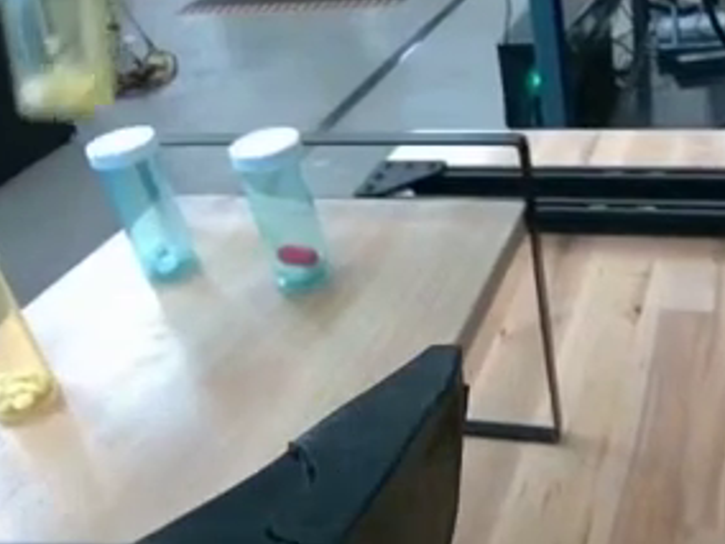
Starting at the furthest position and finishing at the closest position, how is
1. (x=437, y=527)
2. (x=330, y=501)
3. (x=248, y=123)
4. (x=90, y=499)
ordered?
1. (x=248, y=123)
2. (x=90, y=499)
3. (x=437, y=527)
4. (x=330, y=501)

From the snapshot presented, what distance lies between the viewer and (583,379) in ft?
1.54

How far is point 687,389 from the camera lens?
1.443ft

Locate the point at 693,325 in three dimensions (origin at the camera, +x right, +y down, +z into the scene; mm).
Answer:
(202, 34, 482)

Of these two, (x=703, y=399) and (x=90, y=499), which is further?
(x=703, y=399)

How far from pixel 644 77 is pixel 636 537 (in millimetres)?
2261

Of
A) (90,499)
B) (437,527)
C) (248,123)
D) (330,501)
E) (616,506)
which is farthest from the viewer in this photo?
(248,123)

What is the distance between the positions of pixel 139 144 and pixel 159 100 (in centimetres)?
348.2

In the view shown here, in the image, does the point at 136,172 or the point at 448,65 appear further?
the point at 448,65

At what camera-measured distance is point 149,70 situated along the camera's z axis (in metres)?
4.02

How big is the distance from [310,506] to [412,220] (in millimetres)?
307

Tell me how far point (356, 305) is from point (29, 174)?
10.409 feet

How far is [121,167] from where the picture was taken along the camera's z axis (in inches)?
13.93

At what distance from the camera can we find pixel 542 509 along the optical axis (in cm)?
40.0

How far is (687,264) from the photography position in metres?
0.54

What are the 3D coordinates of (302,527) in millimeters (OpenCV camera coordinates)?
(-4, 19, 64)

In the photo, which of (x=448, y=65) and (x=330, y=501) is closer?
(x=330, y=501)

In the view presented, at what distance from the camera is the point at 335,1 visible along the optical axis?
453.2 centimetres

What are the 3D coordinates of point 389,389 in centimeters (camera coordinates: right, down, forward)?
(0.3, 1.3, 9.1)

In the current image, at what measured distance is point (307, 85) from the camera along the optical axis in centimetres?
347.5

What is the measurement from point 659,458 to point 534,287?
0.18 meters

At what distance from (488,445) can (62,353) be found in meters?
0.21

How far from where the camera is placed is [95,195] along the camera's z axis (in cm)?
295.9
